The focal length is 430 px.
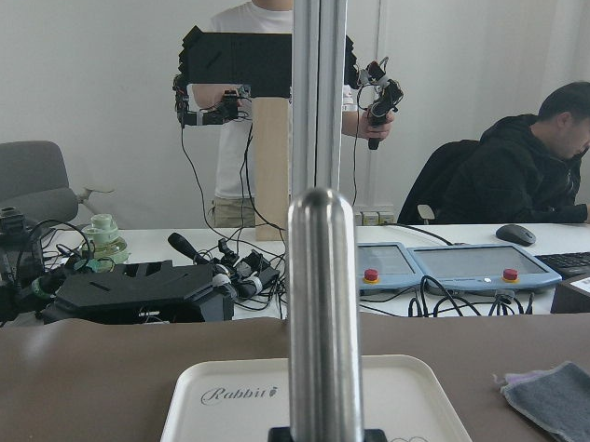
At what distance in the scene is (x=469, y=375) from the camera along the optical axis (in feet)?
1.77

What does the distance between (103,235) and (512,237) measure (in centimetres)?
107.9

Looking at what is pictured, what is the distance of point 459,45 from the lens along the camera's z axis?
7.731ft

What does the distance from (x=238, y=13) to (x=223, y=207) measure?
26.52 inches

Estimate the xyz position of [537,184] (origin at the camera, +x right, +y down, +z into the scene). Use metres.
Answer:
(0.813, -0.122, 1.450)

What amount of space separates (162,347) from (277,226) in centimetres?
67.8

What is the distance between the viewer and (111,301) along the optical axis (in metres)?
0.67

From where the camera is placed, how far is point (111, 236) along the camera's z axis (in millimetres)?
979

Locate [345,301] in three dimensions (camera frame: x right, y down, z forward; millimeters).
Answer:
(13, 21, 111)

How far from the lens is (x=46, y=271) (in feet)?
2.82

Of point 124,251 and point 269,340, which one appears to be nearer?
point 269,340

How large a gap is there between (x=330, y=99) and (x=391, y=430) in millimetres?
380

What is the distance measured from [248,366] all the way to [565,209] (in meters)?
1.25

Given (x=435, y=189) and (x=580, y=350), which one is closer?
(x=580, y=350)

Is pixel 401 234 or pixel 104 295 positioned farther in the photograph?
pixel 401 234

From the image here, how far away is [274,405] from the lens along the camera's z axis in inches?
19.21

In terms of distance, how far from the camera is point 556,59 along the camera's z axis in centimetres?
221.4

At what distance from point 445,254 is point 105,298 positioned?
787 millimetres

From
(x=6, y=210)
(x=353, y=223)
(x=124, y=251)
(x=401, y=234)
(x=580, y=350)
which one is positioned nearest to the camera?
(x=353, y=223)

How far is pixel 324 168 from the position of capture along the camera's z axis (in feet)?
1.82

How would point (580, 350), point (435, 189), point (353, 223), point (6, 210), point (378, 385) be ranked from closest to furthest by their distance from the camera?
point (353, 223) → point (378, 385) → point (580, 350) → point (6, 210) → point (435, 189)

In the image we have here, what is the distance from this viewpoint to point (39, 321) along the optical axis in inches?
32.19

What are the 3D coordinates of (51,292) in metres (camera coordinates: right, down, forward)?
(-0.449, 0.133, 0.801)
